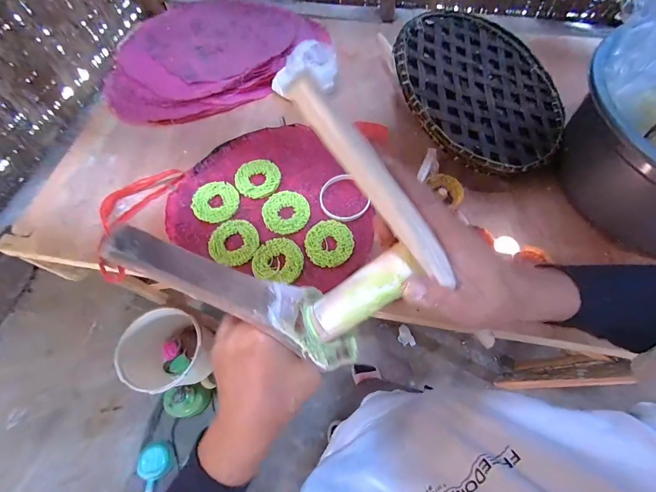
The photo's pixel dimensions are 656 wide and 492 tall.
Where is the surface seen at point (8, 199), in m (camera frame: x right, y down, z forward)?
(-0.730, -0.107, 0.688)

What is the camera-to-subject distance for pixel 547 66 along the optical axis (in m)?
0.677

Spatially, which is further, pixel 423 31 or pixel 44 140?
pixel 44 140

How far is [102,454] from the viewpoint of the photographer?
37.28 inches

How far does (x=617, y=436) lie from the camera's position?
0.193 metres

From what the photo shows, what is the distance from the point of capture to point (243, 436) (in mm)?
228

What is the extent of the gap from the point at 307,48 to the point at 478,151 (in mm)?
385

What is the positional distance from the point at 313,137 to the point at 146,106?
0.365 meters

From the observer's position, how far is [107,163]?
1.886ft

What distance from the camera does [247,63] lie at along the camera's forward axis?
0.681 meters

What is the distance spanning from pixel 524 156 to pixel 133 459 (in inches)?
57.11

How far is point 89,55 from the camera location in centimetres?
79.0

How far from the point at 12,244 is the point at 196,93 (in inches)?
16.80

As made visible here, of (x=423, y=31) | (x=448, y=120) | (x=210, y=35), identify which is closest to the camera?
(x=448, y=120)

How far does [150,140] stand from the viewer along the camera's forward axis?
23.38 inches

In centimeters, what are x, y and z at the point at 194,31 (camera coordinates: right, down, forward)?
(-31.5, -50.9, 70.9)

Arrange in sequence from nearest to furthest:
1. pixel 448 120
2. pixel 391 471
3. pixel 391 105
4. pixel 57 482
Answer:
pixel 391 471 < pixel 448 120 < pixel 391 105 < pixel 57 482

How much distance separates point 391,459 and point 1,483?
0.953 m

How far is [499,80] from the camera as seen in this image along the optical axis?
0.564m

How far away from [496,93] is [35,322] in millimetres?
1078

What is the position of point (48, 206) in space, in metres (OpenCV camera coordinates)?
(-0.491, -0.070, 0.529)

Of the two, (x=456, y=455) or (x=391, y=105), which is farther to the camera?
(x=391, y=105)

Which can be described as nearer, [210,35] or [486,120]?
[486,120]
